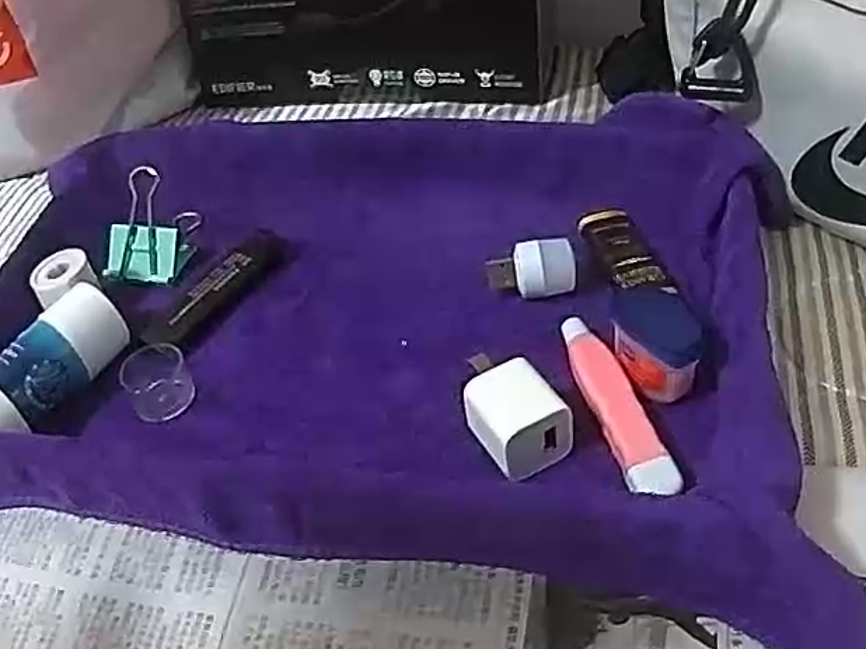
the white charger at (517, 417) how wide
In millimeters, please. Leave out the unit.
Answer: 30
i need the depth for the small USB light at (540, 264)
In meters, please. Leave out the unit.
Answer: 0.335
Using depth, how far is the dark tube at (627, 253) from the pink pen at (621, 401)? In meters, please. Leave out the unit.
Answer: 0.084
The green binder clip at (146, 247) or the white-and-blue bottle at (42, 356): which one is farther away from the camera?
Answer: green binder clip
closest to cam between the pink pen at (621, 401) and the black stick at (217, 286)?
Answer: pink pen
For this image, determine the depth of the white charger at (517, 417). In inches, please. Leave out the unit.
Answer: 11.0
